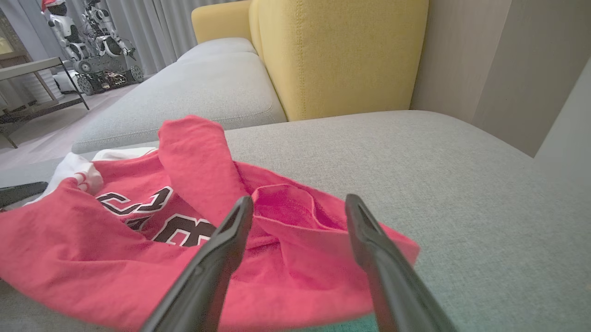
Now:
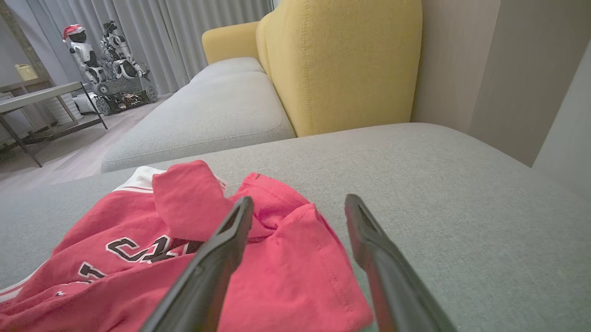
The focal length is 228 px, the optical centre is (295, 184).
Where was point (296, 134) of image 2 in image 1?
[287, 119]
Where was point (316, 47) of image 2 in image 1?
[311, 21]
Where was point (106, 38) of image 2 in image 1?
[88, 11]
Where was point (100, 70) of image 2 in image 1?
[82, 46]
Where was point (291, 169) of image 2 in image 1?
[279, 157]
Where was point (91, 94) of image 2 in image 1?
[72, 72]
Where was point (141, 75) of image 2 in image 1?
[126, 53]
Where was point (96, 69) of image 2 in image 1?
[77, 45]
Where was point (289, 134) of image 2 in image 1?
[280, 118]
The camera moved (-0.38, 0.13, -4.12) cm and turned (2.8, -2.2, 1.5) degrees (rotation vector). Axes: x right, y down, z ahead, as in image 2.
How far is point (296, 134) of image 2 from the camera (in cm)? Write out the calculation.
Same point in image 1: (287, 119)
Lens distortion: small
Corrected for the turn = (287, 119) rotated by (-2.8, 2.2, -1.5) degrees = (294, 131)
Parallax in y = 131 - 134 = -3 px, too small to triangulate
Estimated depth ~ 71.4 cm
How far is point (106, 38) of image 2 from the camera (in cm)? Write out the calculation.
Same point in image 1: (88, 11)
Lens distortion: too large to triangulate
Estimated depth ~ 260.8 cm
